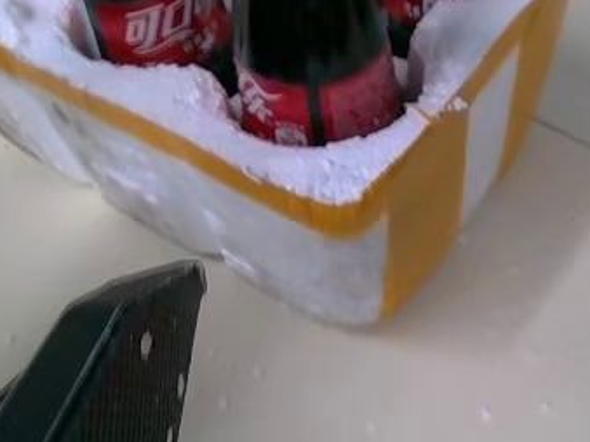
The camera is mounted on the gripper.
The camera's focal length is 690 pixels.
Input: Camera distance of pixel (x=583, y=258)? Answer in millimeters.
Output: It's 284mm away.
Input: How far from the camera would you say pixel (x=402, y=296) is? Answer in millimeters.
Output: I'd estimate 269mm.
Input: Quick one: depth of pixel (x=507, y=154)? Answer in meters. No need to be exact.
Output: It's about 0.30m away.
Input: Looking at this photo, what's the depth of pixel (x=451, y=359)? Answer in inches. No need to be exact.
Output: The camera is 10in from pixel (x=451, y=359).
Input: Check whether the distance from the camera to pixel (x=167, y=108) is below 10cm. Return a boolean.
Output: False
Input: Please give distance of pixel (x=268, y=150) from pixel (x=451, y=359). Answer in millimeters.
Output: Roughly 118mm.
